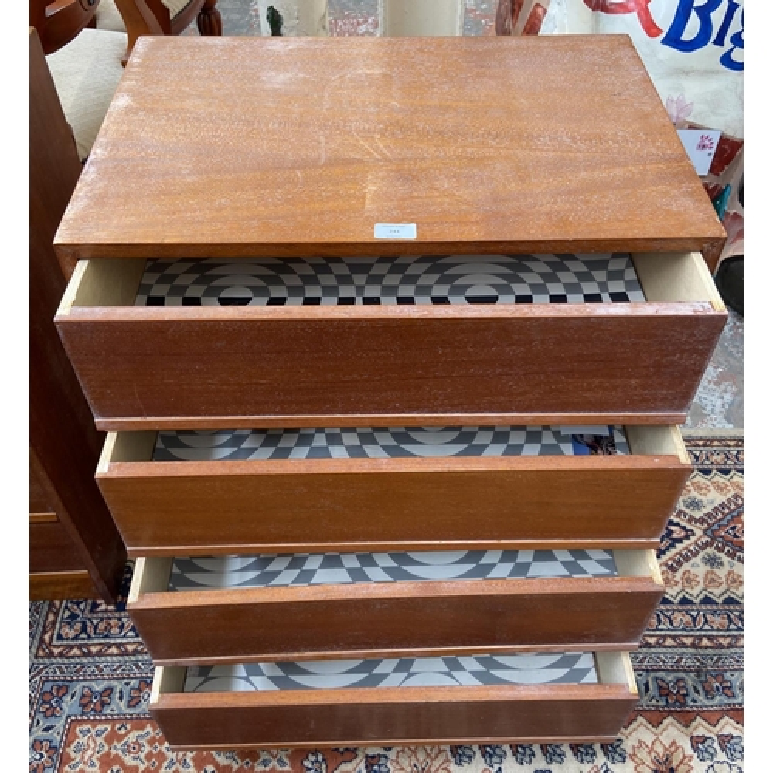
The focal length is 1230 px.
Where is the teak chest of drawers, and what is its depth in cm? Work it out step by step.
Pixel: (390, 376)
Edges: (384, 42), (396, 741)
Apparent span = sqrt((396 - 384)**2 + (741 - 42)**2) = 699 px
True span ~ 70.3 cm
Distance from the camera = focal length * true span / apparent span = 1230 * 70.3 / 699 = 123.7 cm
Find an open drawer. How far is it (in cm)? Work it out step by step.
Pixel: (390, 337)
Edges: (65, 342), (719, 333)
Apparent span = sqrt((719 - 65)**2 + (342 - 333)**2) = 654 px
True span ~ 61.3 cm
Distance from the camera = focal length * true span / apparent span = 1230 * 61.3 / 654 = 115.3 cm
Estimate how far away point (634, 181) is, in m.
1.16
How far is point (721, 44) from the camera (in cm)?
168.8
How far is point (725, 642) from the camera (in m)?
1.65
